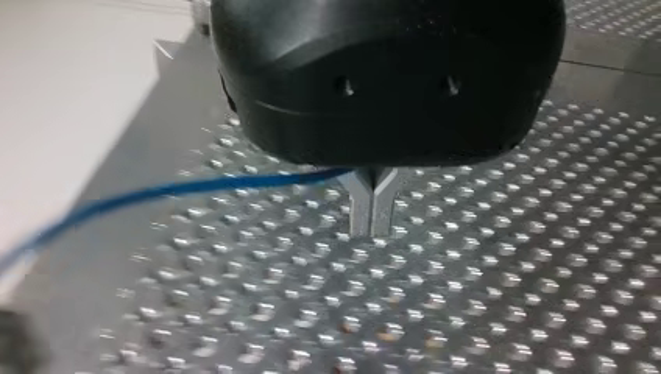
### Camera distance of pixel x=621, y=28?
about 46 cm

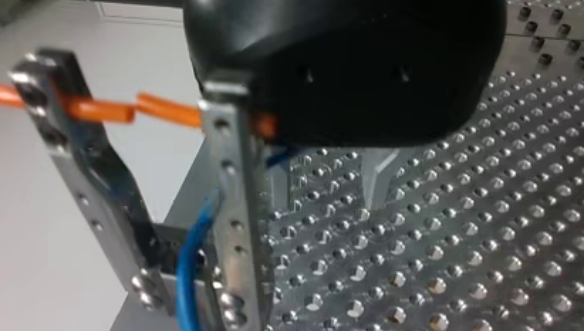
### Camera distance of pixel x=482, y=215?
about 25 cm

